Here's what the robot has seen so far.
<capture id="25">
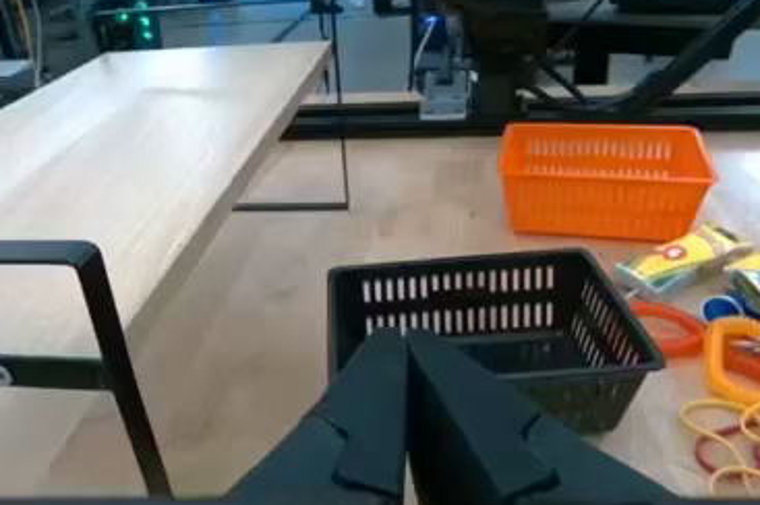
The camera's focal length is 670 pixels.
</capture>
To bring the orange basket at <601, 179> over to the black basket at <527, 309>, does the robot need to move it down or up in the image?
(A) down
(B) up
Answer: A
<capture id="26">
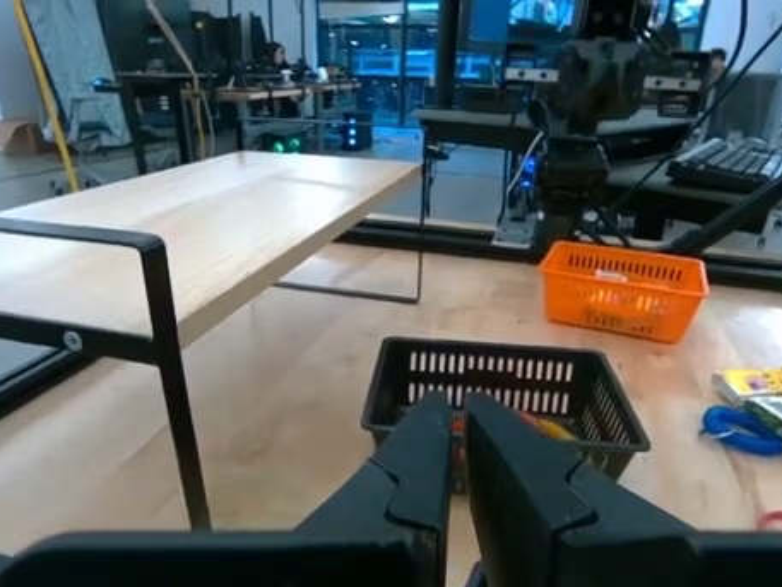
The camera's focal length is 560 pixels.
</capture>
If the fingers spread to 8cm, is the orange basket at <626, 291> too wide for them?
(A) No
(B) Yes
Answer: B
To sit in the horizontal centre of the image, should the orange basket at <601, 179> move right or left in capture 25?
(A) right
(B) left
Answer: B
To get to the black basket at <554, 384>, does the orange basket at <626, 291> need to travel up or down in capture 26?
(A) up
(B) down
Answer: B
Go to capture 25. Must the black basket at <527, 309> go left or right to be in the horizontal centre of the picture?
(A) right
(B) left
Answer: B
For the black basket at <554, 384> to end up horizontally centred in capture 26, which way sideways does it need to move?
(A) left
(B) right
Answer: A
